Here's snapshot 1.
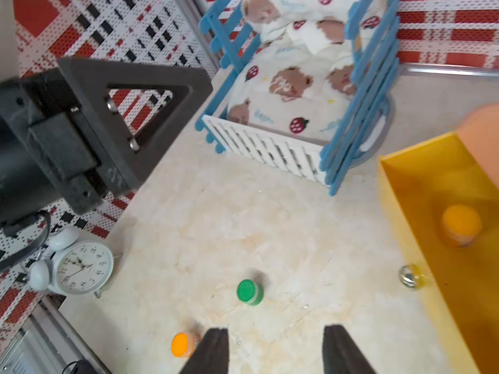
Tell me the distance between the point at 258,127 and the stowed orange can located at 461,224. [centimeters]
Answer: 35.3 cm
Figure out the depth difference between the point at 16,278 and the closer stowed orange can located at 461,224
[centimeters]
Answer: 35.3 cm
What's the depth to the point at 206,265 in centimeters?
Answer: 51.0 cm
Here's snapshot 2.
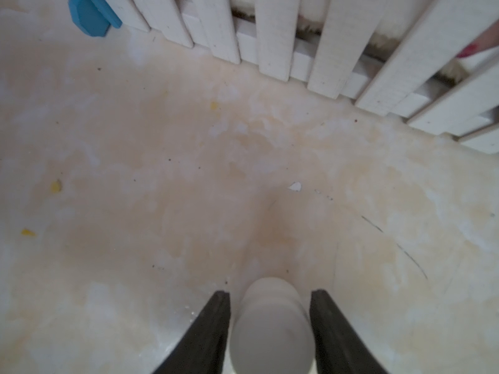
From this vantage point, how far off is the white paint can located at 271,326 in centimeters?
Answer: 8.2 cm
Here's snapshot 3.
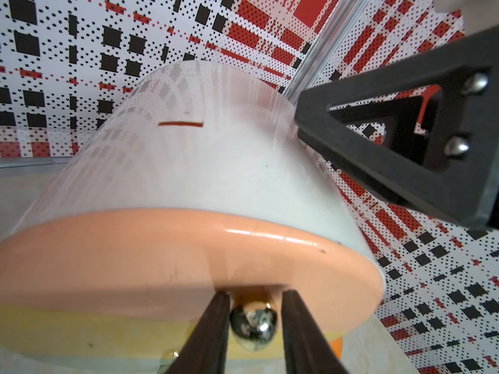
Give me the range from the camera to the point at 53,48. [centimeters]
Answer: 25.5 cm
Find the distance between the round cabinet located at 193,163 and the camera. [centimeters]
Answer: 8.5 cm
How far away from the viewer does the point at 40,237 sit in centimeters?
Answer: 7.3 cm
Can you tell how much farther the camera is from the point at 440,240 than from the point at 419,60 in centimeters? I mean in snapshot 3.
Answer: 32.1 cm
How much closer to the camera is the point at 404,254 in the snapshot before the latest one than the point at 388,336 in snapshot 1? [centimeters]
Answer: 22.6 cm
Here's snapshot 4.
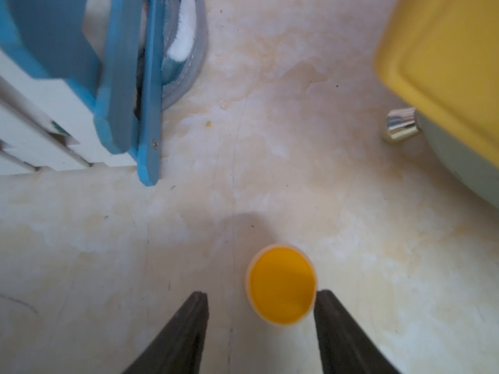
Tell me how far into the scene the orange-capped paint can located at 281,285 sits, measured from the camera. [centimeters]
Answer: 9.5 cm
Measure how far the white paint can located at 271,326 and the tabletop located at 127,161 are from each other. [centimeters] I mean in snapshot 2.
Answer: 11.6 cm
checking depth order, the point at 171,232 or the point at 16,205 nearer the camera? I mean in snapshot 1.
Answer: the point at 16,205
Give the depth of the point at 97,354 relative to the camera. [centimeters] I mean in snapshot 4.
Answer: 11.1 cm
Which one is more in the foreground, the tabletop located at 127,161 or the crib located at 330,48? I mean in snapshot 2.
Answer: the crib
